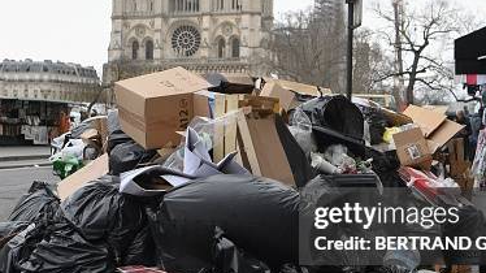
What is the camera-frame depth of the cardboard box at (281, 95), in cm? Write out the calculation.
Edges: (265, 82), (294, 106)
Real size parallel to the image plane ≈ 34.0 cm
Size in the image = √((294 - 265)² + (106 - 82)²) = 38 px
Focal length ≈ 770 px
Depth = focal length · real size / size in the image = 770 · 34.0 / 38 = 688.9 cm
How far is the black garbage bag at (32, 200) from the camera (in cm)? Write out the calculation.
Edges: (46, 182), (19, 222)
Real size parallel to the image plane ≈ 33.6 cm
Size in the image = √((46 - 19)² + (222 - 182)²) = 48 px
Depth = focal length · real size / size in the image = 770 · 33.6 / 48 = 539.0 cm
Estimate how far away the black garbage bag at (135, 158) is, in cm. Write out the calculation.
Edges: (108, 170), (156, 150)
Real size parallel to the image plane ≈ 36.9 cm
Size in the image = √((156 - 108)² + (170 - 150)²) = 52 px
Depth = focal length · real size / size in the image = 770 · 36.9 / 52 = 546.4 cm
